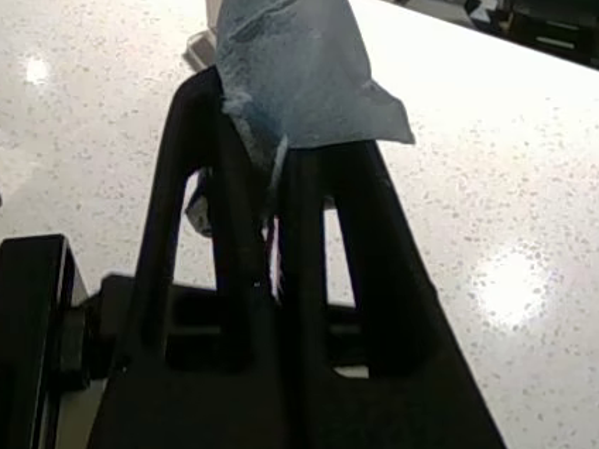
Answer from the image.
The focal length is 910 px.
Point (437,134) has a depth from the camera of 25.5 inches.
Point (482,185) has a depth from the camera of 24.3 inches.
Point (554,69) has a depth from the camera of 26.9 inches.
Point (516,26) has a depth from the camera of 62.6 inches.
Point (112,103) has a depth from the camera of 26.4 inches.
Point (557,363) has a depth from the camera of 21.0 inches.
